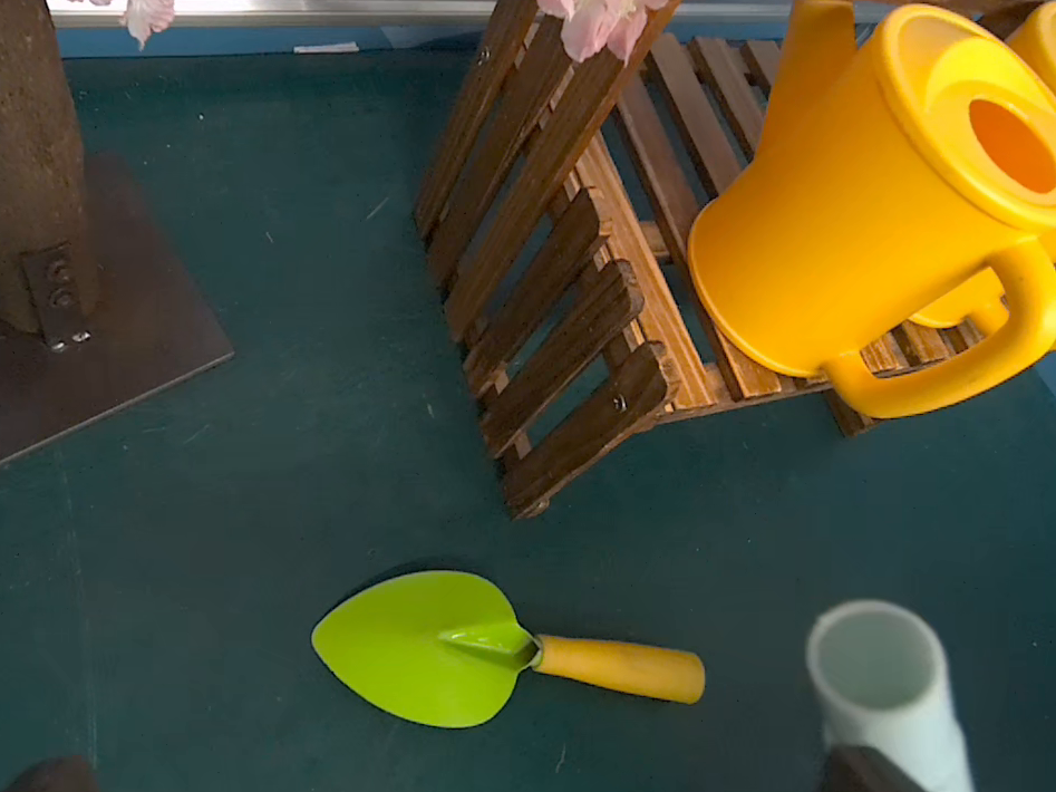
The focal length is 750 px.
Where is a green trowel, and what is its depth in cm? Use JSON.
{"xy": [423, 652], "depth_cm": 35.4}
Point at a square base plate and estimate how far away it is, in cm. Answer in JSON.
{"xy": [97, 354], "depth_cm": 38.0}
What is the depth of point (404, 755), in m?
0.35
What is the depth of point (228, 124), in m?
0.47
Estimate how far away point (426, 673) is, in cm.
35.2
